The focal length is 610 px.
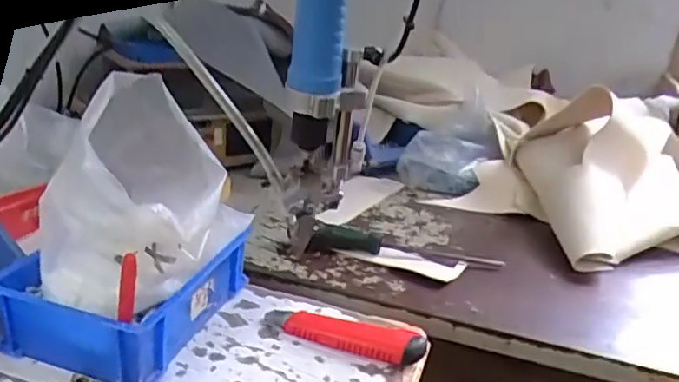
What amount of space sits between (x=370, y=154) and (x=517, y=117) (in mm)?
263

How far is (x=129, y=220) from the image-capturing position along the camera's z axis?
435 mm

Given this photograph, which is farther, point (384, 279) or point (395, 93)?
point (395, 93)

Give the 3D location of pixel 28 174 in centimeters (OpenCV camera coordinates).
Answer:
(-33.4, -1.7, 65.5)

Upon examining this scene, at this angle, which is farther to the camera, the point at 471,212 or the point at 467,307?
the point at 471,212

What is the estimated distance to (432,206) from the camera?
0.865 meters

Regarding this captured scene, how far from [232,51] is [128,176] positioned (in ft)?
1.097

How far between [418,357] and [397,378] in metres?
0.029

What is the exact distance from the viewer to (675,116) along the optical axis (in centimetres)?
98.1

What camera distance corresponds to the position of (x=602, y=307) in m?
0.666

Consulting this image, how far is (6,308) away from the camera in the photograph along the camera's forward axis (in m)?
0.469

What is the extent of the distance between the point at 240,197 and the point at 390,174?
0.225 metres

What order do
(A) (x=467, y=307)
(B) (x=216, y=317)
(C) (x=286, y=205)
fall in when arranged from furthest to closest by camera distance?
(A) (x=467, y=307) → (B) (x=216, y=317) → (C) (x=286, y=205)

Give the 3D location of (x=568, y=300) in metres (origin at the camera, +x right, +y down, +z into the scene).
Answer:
(0.248, 0.119, 0.661)

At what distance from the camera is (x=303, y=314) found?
1.834 feet

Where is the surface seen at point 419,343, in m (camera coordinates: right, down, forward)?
(0.070, 0.133, 0.533)

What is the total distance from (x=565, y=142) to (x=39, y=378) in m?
0.768

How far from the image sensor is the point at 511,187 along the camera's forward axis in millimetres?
869

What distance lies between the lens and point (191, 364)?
0.502 meters

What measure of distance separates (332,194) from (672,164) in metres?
0.693

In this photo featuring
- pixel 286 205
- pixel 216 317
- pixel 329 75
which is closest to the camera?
pixel 329 75

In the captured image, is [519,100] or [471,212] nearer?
[471,212]

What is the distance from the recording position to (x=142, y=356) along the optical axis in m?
0.454
